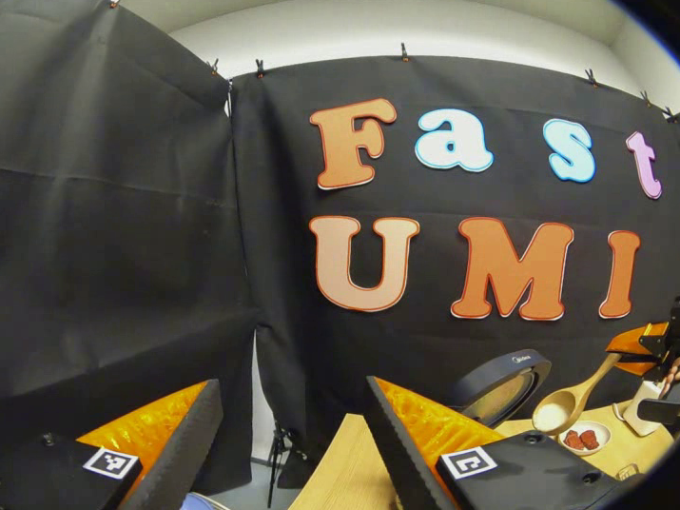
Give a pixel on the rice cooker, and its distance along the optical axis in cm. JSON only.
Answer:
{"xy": [495, 383], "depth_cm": 30.6}

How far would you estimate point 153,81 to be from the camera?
543mm

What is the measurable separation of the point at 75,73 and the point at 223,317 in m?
0.774

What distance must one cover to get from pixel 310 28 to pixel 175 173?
0.874 metres

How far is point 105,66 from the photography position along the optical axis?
0.388 meters

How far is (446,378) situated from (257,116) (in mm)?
1070

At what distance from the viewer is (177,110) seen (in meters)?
0.637

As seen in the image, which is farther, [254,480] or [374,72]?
[254,480]

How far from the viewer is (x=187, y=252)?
651mm

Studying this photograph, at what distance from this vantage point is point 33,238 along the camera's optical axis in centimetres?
28.7

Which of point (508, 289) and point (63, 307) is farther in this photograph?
point (508, 289)

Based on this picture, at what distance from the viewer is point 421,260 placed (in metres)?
0.769

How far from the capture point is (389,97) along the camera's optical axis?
2.592 ft

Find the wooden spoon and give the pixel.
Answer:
[566,401]

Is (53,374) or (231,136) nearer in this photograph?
(53,374)

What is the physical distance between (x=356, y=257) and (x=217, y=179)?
467mm

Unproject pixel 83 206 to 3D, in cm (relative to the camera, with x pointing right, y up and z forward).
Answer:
(-44.2, 9.9, 38.5)

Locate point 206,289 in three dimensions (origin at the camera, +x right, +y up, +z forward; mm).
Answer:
(-330, -100, 702)

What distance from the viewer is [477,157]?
0.737 m
